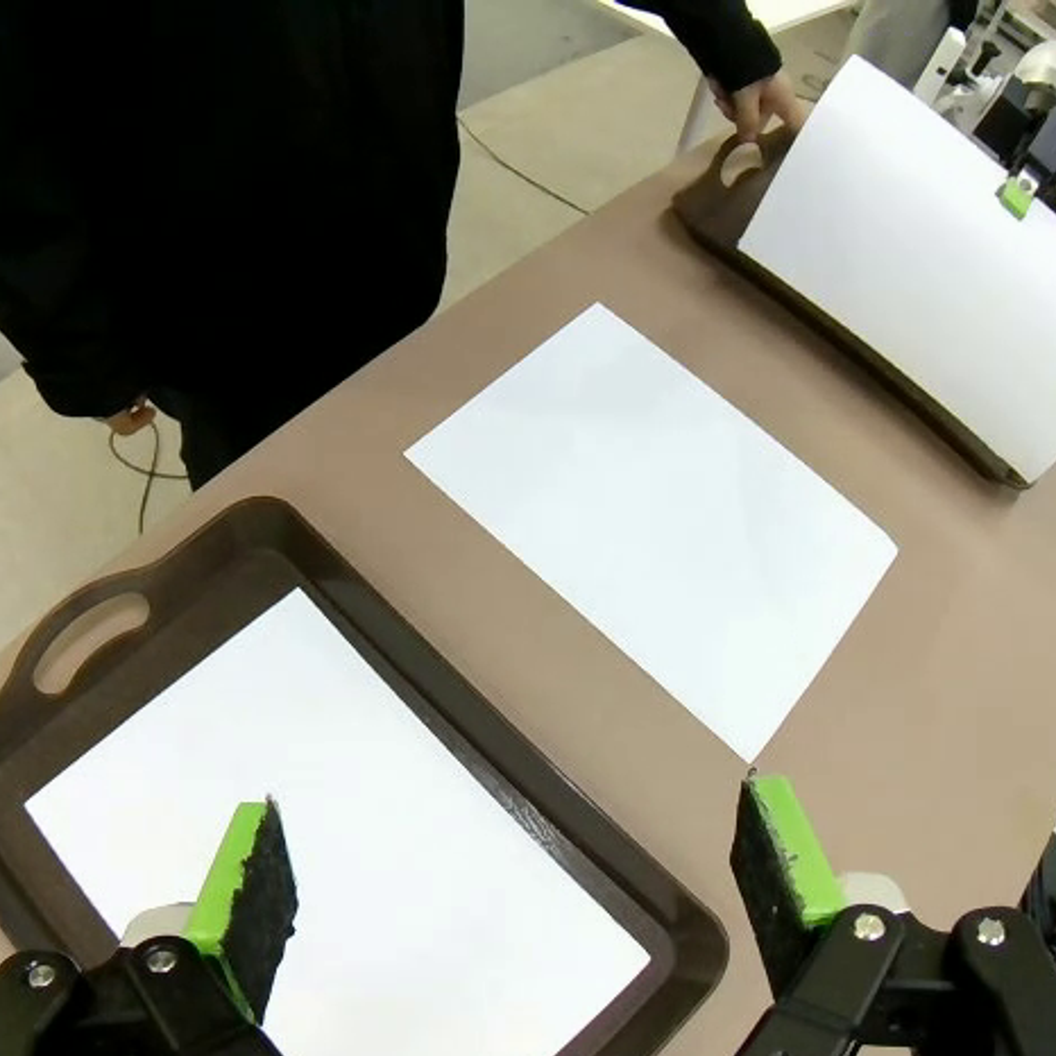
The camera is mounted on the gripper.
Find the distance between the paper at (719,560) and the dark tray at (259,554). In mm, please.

approx. 297mm

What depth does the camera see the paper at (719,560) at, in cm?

approx. 52.7cm

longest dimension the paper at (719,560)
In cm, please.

approx. 29.5cm

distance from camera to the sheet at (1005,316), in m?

approx. 0.481m

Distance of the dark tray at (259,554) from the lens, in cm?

approx. 49.1cm

